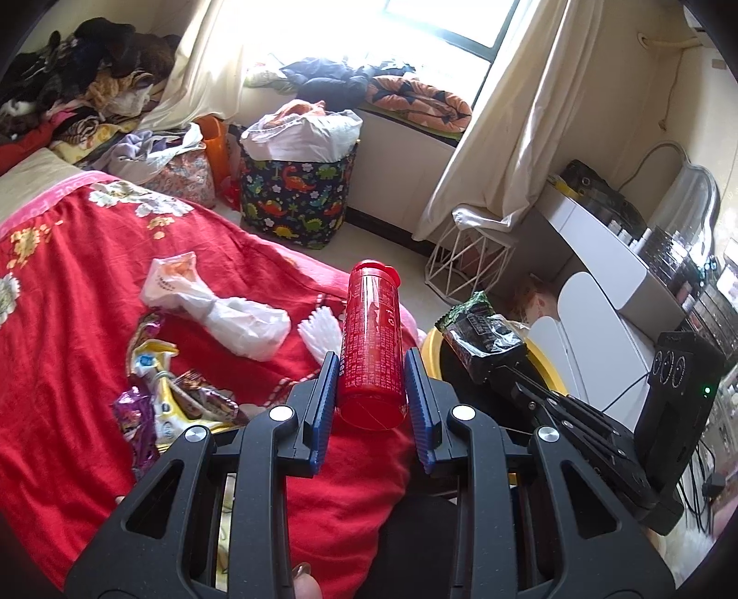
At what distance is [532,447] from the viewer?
61 mm

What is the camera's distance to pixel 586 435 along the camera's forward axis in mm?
106

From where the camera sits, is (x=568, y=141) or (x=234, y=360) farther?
(x=568, y=141)

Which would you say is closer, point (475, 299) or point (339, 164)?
point (475, 299)

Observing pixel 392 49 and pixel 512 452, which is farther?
pixel 392 49

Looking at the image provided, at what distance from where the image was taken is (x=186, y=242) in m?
0.323

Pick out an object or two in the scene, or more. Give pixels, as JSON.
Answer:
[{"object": "cap", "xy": [377, 266]}]

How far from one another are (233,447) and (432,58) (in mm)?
2241

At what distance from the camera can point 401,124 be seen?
122.8cm

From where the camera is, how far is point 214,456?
60 mm

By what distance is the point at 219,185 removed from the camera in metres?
1.349

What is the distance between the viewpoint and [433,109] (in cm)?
116.0

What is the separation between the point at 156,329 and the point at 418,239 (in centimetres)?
132.1

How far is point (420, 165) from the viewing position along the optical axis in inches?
52.16

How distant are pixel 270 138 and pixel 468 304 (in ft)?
3.349

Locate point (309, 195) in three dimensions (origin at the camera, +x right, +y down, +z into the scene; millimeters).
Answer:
(-242, -402, 1099)

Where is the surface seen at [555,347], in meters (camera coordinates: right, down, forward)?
(0.564, 0.164, 0.714)

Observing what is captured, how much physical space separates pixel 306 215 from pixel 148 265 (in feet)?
3.101
